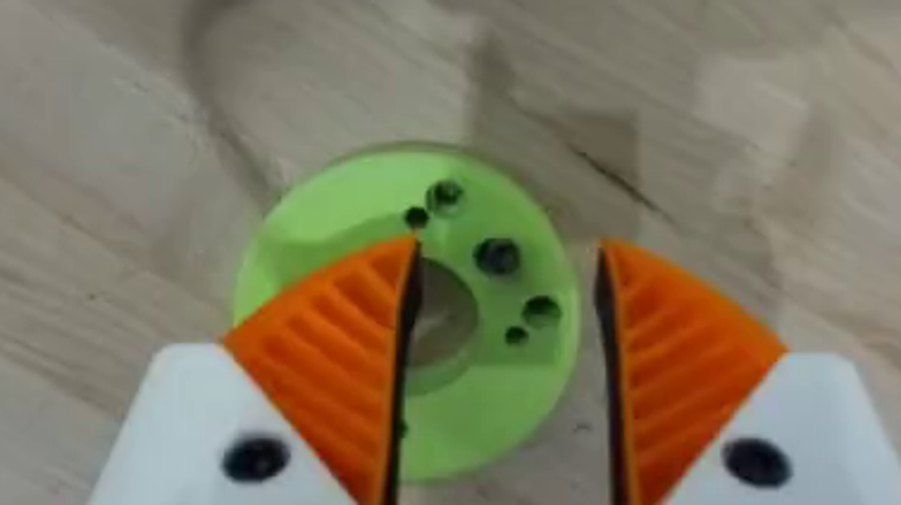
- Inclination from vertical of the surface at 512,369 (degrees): 89
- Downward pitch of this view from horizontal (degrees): 75
